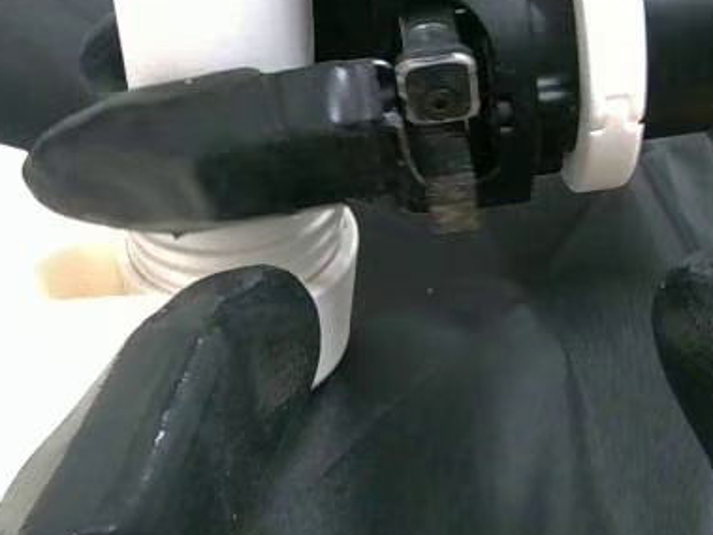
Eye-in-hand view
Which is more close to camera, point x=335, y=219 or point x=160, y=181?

point x=160, y=181

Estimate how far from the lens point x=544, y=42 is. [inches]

4.8 in

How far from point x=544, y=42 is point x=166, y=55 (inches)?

2.5 in

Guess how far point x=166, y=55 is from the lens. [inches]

5.1 in

